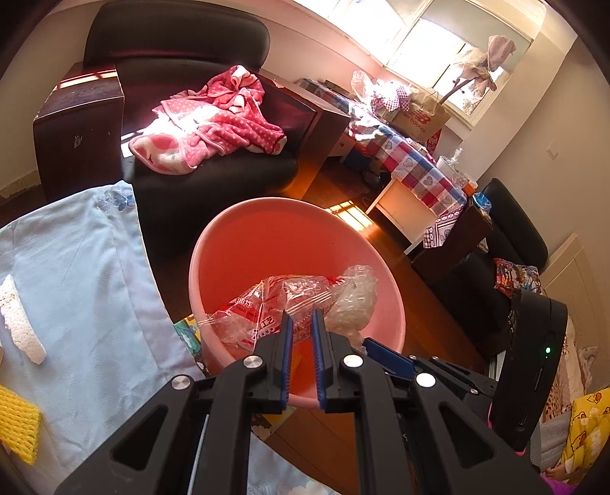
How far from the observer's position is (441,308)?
121.6 cm

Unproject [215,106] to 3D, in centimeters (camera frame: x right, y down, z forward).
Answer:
(-29.7, -52.1, 64.0)

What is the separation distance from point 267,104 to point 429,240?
105.1 cm

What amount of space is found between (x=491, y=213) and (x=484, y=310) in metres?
0.664

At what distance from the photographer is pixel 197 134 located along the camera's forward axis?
19.89 inches

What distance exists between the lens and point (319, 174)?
1.509 m

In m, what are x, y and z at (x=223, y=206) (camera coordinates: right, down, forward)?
(-0.211, -0.141, 0.594)

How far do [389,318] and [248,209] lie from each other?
19.7 cm

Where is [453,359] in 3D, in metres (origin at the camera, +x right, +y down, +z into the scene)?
(0.816, 0.545, 1.001)

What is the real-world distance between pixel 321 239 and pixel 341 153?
1.632 metres

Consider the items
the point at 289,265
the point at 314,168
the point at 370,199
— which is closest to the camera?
the point at 289,265

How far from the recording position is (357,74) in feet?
3.931

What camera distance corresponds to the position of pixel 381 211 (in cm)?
141.0

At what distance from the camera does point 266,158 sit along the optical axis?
0.643 meters

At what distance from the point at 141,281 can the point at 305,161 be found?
711 mm

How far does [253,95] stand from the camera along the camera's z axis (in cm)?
67.3

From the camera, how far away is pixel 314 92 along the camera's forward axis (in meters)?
1.260

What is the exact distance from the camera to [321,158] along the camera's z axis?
0.828 metres

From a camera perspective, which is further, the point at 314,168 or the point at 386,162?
the point at 386,162

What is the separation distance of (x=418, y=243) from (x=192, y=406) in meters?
1.441

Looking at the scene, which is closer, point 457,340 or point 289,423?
point 289,423

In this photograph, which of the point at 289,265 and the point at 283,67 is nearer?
the point at 289,265

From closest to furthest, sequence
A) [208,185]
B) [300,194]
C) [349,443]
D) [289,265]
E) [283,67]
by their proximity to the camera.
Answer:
[289,265] → [208,185] → [349,443] → [300,194] → [283,67]
